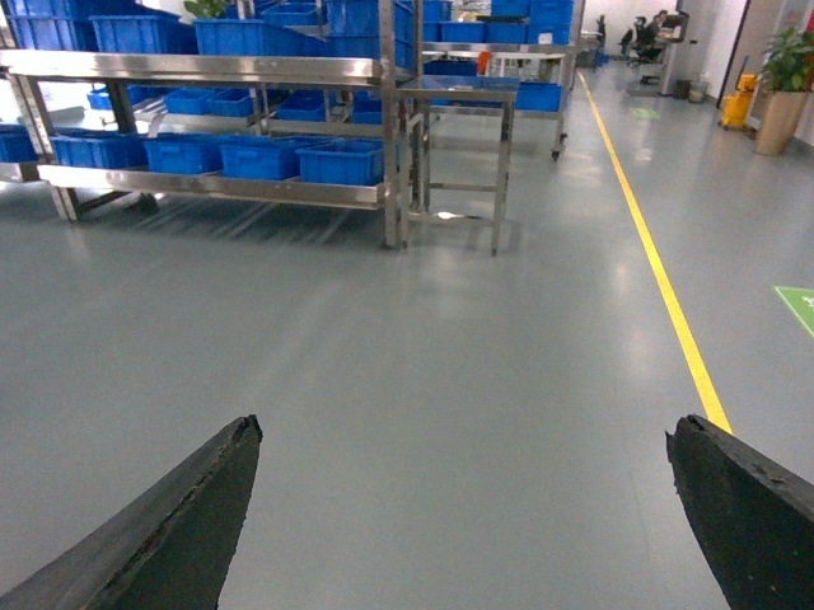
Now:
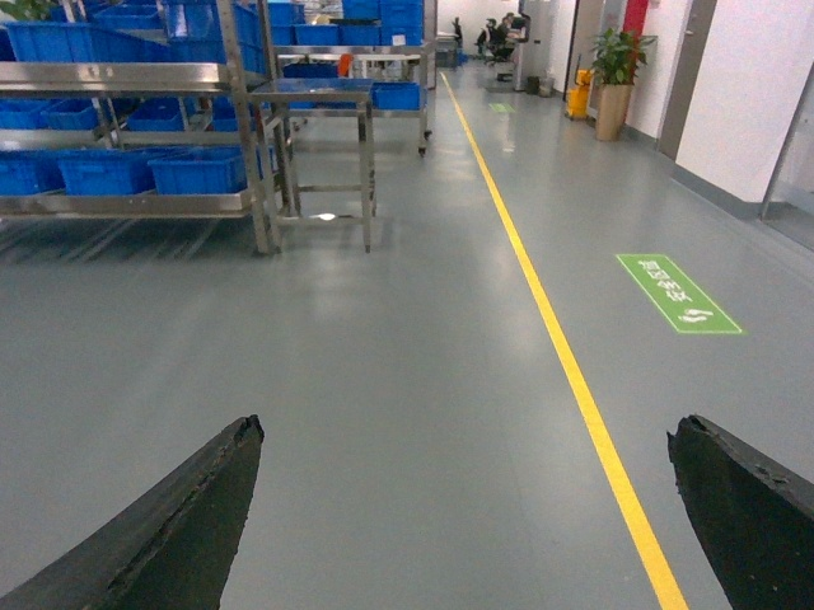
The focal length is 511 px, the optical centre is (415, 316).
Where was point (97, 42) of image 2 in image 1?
[267, 37]
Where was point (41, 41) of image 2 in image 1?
[221, 36]
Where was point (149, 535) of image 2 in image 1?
on the gripper
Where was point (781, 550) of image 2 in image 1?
on the gripper
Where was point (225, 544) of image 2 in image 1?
on the gripper
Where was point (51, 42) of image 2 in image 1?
[230, 37]
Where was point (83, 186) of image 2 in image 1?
[238, 169]
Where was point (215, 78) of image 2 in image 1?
[368, 73]
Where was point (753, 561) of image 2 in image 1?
on the gripper
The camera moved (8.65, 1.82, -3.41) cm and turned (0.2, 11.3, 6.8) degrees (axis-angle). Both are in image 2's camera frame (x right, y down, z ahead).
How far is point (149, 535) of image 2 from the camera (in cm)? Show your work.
Same point in image 1: it moves with the camera, so can't triangulate
Depth by eye ≈ 6.7 cm
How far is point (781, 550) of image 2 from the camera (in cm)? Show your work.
Same point in image 1: it moves with the camera, so can't triangulate
Depth by eye ≈ 7.5 cm
